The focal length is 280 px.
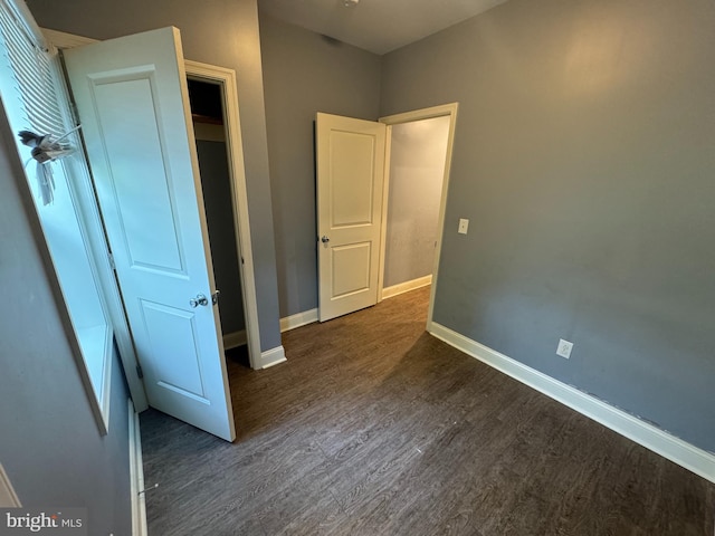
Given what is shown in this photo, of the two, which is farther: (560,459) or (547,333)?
(547,333)

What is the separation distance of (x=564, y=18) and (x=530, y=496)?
264 cm

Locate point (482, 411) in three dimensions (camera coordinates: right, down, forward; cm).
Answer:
(84, 97, 191)

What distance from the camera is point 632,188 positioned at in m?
1.56

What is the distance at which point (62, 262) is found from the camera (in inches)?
55.8

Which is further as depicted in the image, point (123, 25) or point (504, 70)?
point (504, 70)

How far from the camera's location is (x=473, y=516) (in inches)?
51.9

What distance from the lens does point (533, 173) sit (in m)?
1.93

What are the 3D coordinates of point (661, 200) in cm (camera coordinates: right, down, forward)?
(160, -35, 149)

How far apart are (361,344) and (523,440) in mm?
1366

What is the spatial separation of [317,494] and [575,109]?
2.56 meters

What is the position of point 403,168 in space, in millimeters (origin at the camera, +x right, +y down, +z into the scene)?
(534, -1152, 3271)

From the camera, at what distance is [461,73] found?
86.0 inches

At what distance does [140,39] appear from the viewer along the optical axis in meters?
1.14

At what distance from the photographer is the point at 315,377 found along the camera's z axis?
2.17 meters

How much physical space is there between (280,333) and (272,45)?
7.58 ft

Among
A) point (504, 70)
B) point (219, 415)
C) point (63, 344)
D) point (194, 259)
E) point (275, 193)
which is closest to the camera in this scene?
point (63, 344)

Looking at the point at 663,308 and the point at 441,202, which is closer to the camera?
the point at 663,308

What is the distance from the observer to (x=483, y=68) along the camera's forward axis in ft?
6.77

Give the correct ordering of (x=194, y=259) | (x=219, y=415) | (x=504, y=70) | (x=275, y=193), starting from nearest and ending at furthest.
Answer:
(x=194, y=259)
(x=219, y=415)
(x=504, y=70)
(x=275, y=193)

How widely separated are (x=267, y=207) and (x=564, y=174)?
1.98m

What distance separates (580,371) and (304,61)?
310cm

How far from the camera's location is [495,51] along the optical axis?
1.98 meters
